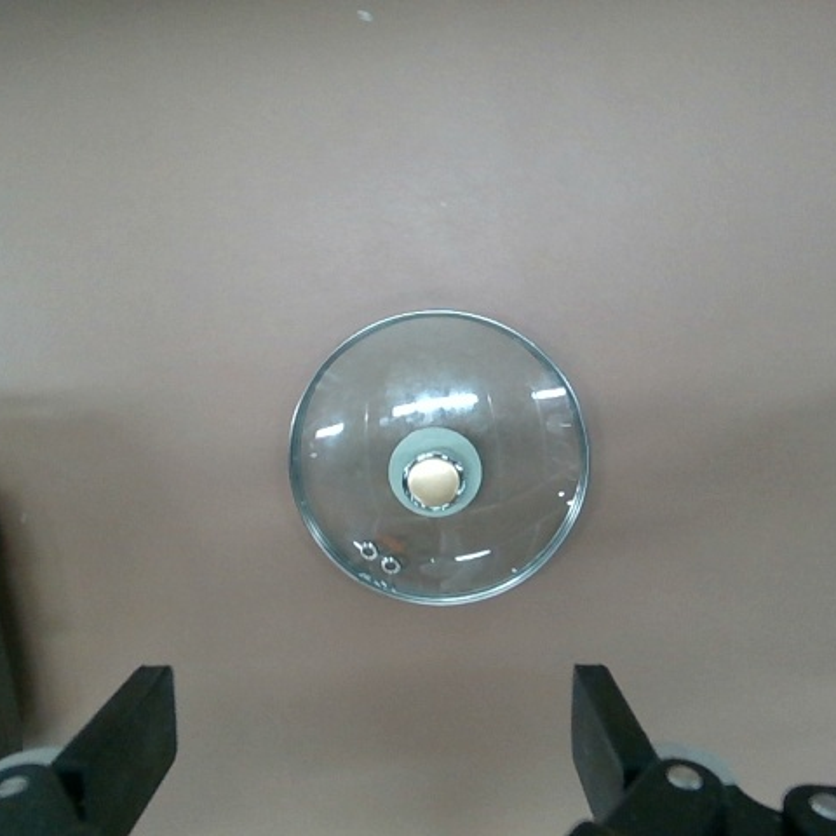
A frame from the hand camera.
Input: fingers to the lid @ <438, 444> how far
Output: I'd put it at 14.3 in.
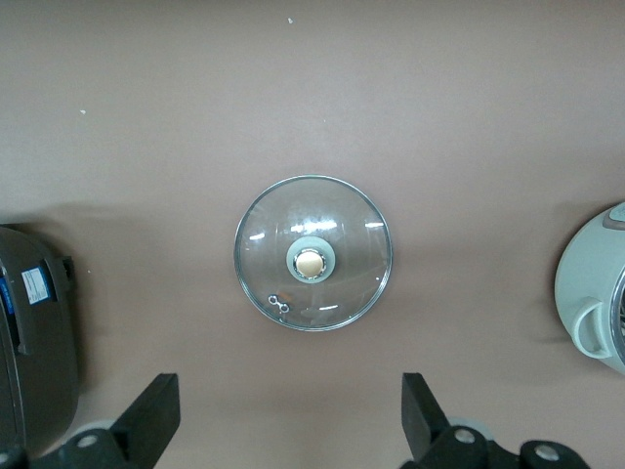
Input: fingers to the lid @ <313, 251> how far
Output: I'd put it at 15.2 in.
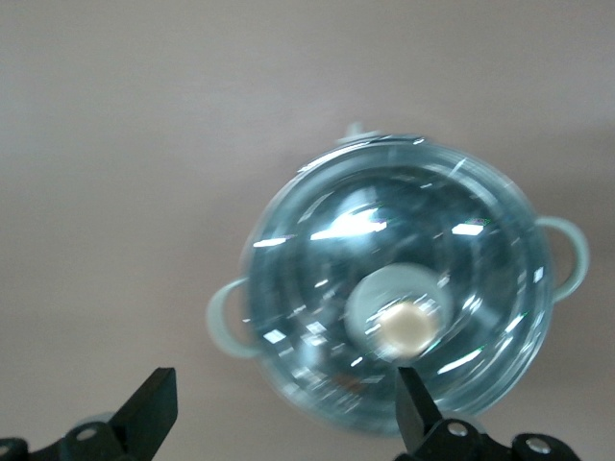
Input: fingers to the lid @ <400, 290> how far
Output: I'd put it at 5.1 in.
